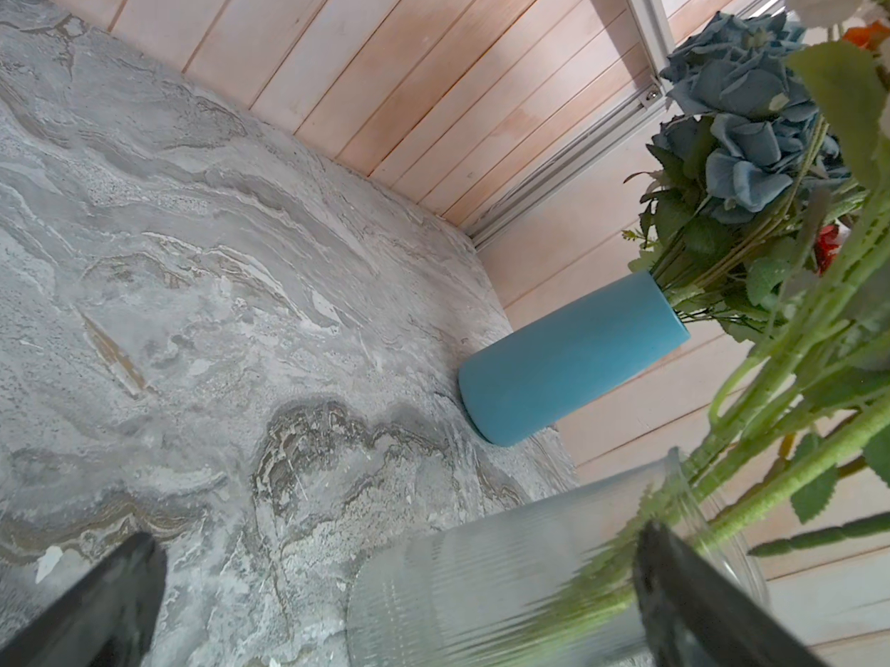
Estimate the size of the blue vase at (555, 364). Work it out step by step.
Physical size ≈ 21.1 cm
Edge pixels: (468, 414), (667, 302)
Size in the image = √((667 - 468)² + (414 - 302)²) = 228 px
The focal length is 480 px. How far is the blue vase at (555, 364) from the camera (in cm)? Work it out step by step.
Distance = focal length · physical size / size in the image = 480 · 21.1 / 228 = 44.4 cm
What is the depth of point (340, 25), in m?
0.507
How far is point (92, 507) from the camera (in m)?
0.215
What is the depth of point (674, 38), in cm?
68.5
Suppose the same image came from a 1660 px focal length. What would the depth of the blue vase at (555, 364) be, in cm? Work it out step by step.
Distance = focal length · physical size / size in the image = 1660 · 21.1 / 228 = 153.6 cm
